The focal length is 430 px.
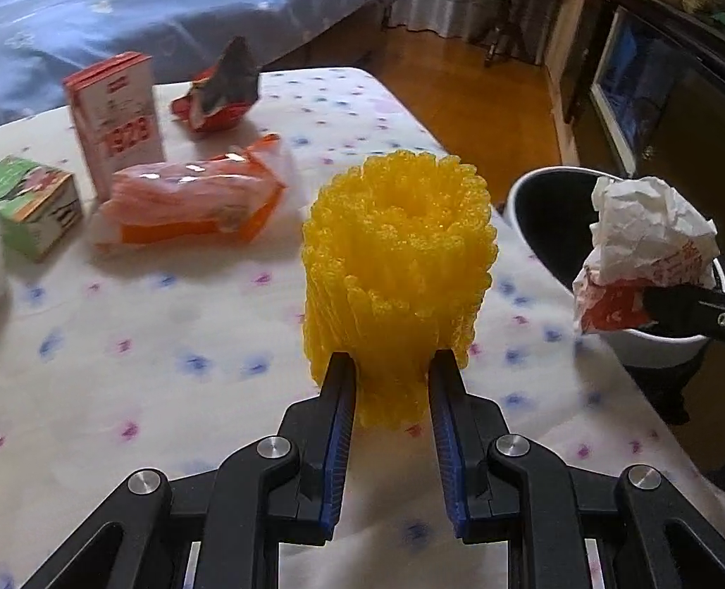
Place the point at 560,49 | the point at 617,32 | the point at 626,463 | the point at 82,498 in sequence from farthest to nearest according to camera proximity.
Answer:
1. the point at 560,49
2. the point at 617,32
3. the point at 626,463
4. the point at 82,498

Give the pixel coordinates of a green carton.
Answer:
(30,206)

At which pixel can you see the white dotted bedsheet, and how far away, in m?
(104, 406), 0.155 m

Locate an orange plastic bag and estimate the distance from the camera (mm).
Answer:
[196, 202], 198 mm

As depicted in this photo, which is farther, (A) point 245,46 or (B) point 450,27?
(B) point 450,27

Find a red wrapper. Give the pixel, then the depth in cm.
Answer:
(224, 93), 25.7 cm

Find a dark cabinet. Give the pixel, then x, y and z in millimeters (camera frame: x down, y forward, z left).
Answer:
(703, 110), at (-234, 406, -451)

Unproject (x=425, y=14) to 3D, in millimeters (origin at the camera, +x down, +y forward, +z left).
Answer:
(-1620, 2135, -345)

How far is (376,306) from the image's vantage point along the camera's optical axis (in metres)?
0.095

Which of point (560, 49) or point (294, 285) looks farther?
point (560, 49)

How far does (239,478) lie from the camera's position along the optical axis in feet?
0.230

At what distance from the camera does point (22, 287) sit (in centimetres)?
18.8

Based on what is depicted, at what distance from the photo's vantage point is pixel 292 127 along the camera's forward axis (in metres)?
0.307

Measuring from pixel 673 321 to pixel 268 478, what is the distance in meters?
0.150

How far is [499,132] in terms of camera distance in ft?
4.574

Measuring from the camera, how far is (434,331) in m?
0.102

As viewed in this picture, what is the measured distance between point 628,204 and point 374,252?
0.104 meters

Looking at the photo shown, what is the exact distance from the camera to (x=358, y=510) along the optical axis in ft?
0.463

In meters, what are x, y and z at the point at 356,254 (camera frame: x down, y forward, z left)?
(-0.009, 0.098, 0.001)

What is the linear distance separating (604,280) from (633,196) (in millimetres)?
34

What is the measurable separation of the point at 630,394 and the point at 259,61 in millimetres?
942

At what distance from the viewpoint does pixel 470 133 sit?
136.3 cm

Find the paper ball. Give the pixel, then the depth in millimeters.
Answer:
(647, 251), 132 millimeters
